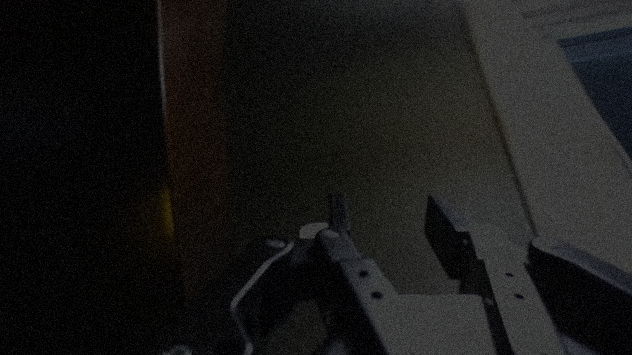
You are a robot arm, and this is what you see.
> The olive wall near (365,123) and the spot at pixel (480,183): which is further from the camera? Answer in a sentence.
Out of the olive wall near (365,123) and the spot at pixel (480,183), the one further from the camera is the olive wall near (365,123).
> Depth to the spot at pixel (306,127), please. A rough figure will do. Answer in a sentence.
From the look of it, the spot at pixel (306,127) is 0.41 metres from the camera.
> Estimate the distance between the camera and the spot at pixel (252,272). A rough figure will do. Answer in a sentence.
Along the camera's viewing axis, the spot at pixel (252,272) is 0.10 metres out.
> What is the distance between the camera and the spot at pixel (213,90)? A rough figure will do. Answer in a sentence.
Looking through the camera, the spot at pixel (213,90) is about 0.24 metres away.
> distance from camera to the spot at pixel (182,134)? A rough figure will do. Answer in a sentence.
From where the picture was taken, the spot at pixel (182,134) is about 0.20 metres away.
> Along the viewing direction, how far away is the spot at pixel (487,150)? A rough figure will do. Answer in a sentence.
The spot at pixel (487,150) is at a depth of 0.34 metres.
